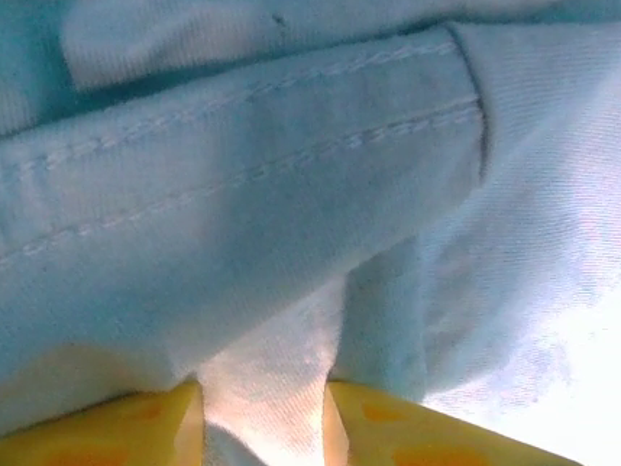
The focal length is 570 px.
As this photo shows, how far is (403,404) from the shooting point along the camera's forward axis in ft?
0.272

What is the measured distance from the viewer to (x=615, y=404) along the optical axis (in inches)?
4.89

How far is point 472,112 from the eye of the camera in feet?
0.259

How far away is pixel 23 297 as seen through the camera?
0.066 m

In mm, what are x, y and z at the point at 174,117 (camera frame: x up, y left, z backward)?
(14, 16, -66)

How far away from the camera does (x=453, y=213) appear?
0.091 meters

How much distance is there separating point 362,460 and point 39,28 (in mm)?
62

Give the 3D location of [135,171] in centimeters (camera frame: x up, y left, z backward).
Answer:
(0.7, 2.1, -6.6)

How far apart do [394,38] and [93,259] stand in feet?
0.160

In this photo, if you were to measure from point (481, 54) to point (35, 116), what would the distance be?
58 mm

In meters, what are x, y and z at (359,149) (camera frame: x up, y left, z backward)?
(0.011, -0.006, -0.076)

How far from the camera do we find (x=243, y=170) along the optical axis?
2.82 inches

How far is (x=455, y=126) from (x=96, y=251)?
0.166 feet

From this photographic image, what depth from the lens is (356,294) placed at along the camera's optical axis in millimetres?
92

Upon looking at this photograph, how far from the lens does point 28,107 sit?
0.060 meters

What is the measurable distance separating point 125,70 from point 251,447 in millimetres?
69

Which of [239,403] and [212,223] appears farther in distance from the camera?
[239,403]

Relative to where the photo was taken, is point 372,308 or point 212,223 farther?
point 372,308

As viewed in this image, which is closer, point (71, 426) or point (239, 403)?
point (71, 426)

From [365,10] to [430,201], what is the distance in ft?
0.093

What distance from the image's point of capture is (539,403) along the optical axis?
113mm
